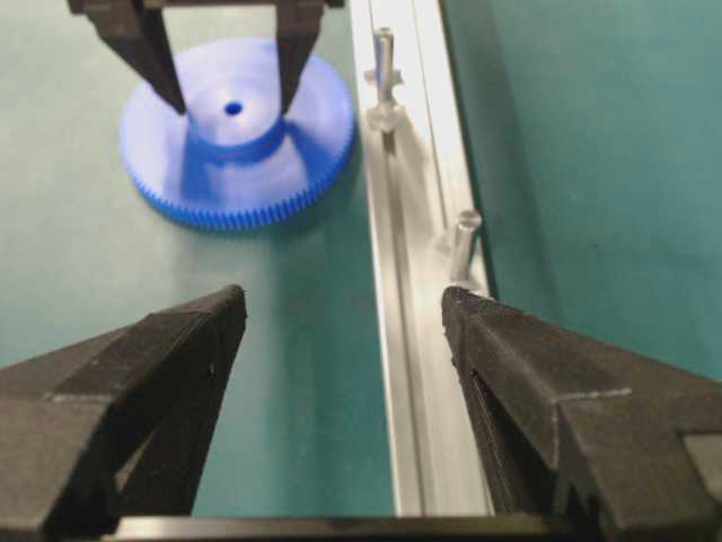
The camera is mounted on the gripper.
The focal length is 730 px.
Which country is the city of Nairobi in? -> Nairobi is in Kenya.
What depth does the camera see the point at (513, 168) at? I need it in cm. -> About 46.2 cm
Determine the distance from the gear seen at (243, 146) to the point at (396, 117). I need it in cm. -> About 9.5 cm
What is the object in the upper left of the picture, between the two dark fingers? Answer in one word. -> Gear
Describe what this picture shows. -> A second dark gripper is at a blue gear on a green surface, beside a silver metal rail with two upright pins, with the camera's own dark gripper fingers in the foreground.
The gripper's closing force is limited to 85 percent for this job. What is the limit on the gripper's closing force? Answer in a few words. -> 85 percent
